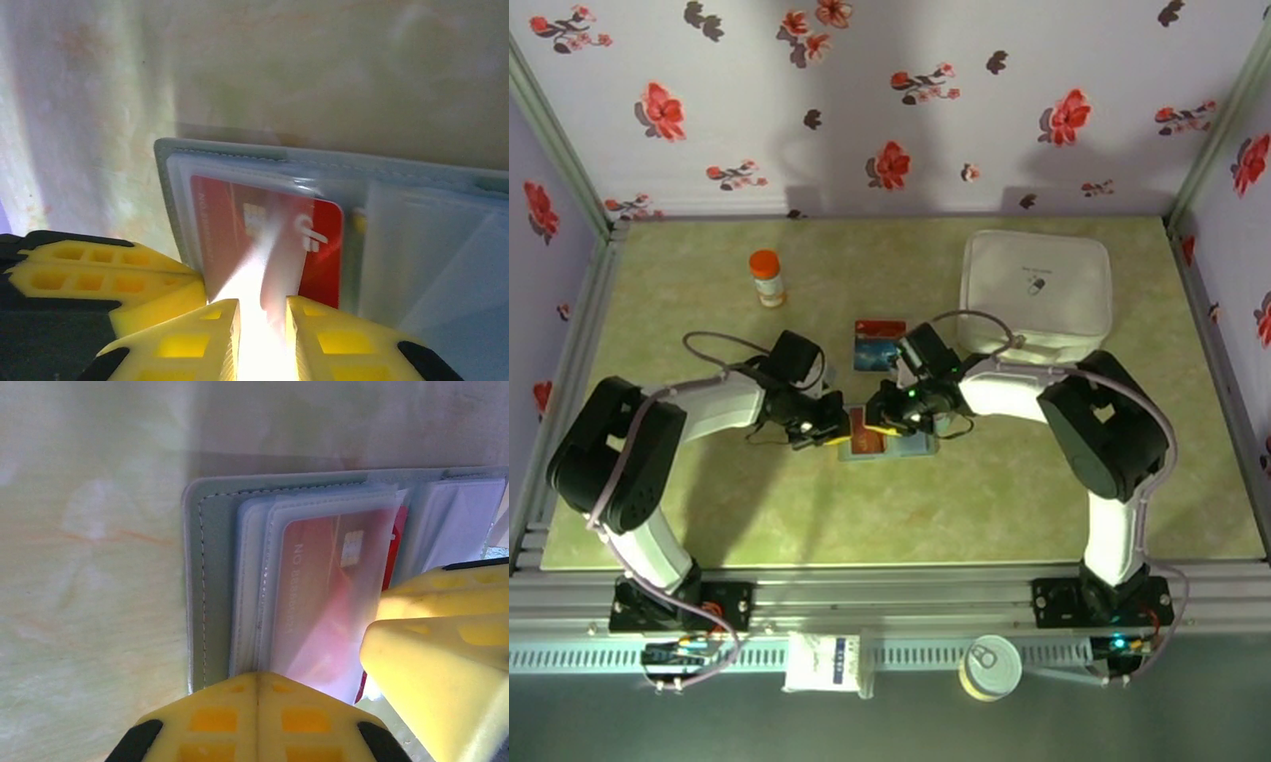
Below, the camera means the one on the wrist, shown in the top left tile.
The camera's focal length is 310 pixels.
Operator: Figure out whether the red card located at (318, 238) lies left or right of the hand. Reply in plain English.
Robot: Compared with the jaws, the red card located at (318, 238) is off to the right.
